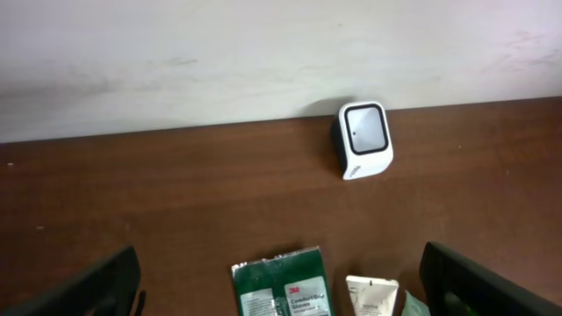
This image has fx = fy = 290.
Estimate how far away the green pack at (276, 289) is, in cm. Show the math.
Actual size ~ 13.8 cm
Edge pixels: (237, 297), (326, 281)
Size in the image = sqrt((326 - 237)**2 + (297 - 281)**2) = 90 px
Distance from the camera = focal length * actual size / size in the image = 290 * 13.8 / 90 = 44.5 cm
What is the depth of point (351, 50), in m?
0.42
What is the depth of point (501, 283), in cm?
6.5
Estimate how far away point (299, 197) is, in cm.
51.7
